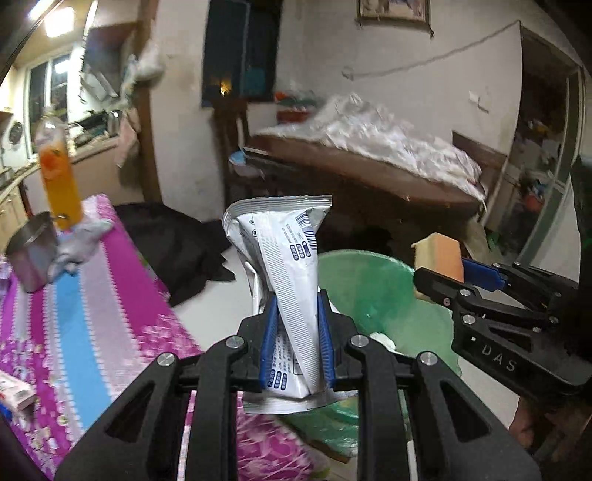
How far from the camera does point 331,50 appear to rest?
1356 mm

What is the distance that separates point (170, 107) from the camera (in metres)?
1.001

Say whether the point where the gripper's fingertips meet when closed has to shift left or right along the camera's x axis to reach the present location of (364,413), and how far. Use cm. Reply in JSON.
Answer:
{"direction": "right", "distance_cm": 1.8}

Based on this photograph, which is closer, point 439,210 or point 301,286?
point 301,286

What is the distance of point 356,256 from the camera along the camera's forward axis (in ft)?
1.093

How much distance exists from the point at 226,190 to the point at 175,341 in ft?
4.690

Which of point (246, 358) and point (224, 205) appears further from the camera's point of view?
point (224, 205)

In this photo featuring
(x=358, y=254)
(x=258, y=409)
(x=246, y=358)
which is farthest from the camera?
(x=358, y=254)

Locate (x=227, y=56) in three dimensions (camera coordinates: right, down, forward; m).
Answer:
(-0.506, -1.336, 1.140)

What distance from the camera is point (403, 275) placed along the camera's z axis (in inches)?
12.37

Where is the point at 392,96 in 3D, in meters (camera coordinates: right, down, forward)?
(0.682, -1.076, 1.293)

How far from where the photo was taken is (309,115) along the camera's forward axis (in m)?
1.551

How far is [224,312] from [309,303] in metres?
1.075

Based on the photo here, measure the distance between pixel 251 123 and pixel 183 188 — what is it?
28.81 inches

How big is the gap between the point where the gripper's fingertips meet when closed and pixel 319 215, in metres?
0.058

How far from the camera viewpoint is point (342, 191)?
602 millimetres

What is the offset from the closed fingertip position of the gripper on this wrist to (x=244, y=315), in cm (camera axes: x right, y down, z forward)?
(-26.8, 32.0, 94.2)

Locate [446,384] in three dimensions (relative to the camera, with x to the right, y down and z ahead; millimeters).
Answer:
(47, 44, 50)

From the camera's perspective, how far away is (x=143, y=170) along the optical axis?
113.7cm

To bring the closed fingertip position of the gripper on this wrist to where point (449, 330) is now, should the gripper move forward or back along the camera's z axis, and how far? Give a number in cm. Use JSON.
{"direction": "forward", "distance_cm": 9.8}

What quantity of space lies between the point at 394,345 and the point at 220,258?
1179mm

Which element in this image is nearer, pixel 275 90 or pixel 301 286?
pixel 301 286

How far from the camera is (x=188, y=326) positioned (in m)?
0.973

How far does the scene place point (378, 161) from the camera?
2.361 feet

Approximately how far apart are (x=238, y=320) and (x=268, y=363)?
106.7 centimetres

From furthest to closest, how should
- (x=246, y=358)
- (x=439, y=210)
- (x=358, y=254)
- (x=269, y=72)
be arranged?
(x=269, y=72) > (x=439, y=210) > (x=358, y=254) > (x=246, y=358)

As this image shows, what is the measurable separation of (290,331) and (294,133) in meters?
1.039
